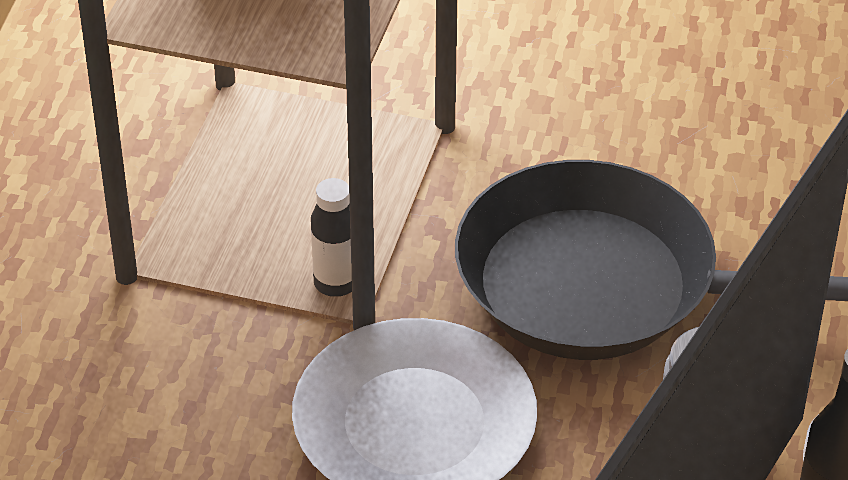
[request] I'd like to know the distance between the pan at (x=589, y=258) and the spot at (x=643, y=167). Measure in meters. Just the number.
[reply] 0.14
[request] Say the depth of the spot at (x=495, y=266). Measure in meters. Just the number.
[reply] 2.11
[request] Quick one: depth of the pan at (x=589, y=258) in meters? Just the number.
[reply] 2.12
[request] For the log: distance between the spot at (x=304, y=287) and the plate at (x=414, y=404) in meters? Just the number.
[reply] 0.17
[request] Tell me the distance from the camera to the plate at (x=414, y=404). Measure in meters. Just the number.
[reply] 1.99
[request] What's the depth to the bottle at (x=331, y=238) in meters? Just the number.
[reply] 2.03
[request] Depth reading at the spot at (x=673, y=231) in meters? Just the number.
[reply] 2.12
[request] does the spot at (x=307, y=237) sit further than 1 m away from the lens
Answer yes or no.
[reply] Yes.
